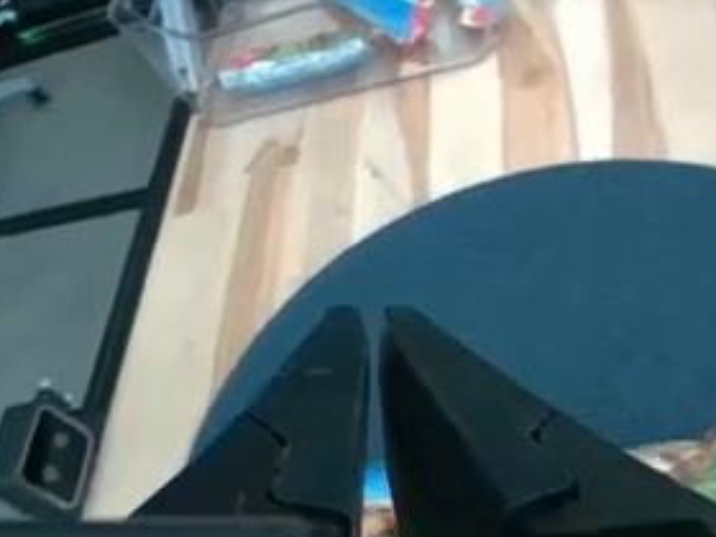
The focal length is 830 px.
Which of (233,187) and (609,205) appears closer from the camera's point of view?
(609,205)

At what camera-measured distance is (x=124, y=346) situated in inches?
19.79

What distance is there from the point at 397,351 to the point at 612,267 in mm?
344

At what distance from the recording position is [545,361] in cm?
39.9

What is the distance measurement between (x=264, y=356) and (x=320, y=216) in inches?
3.91

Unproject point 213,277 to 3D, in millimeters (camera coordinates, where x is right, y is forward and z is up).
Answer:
(-90, 511, -5)

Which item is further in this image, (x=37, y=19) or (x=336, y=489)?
(x=37, y=19)

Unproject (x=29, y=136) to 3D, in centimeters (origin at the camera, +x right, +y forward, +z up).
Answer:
(-92.2, 225.9, 36.8)

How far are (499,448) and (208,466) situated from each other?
0.024m

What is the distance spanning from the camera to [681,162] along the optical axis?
0.436 meters

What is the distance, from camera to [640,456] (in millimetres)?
343

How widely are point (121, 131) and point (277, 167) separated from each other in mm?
1689

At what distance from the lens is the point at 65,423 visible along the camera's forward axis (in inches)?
17.35

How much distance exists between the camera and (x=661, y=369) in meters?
0.378

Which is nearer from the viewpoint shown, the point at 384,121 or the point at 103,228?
the point at 384,121

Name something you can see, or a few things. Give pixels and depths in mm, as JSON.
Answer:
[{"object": "table", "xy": [338, 162], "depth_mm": 531}]

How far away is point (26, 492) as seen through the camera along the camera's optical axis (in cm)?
41.1

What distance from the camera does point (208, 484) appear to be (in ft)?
0.208
